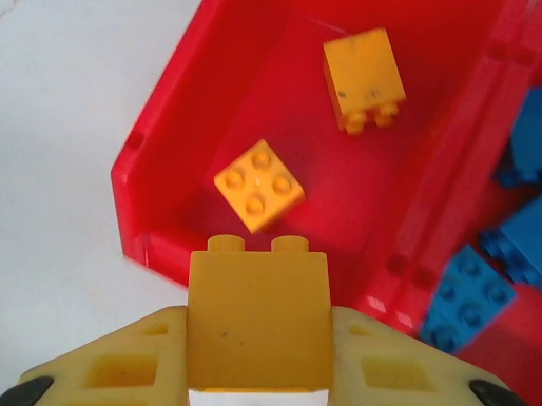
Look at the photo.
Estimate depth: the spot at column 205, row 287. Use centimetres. Somewhere near 8.6 cm.
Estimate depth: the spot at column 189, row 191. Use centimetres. Somewhere near 23.0 cm.
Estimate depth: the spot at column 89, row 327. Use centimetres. Somewhere near 24.1 cm.
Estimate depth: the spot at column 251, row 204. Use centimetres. Somewhere near 19.6 cm.
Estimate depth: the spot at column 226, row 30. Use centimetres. Somewhere near 18.4 cm.
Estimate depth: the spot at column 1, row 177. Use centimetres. Somewhere near 25.9 cm.
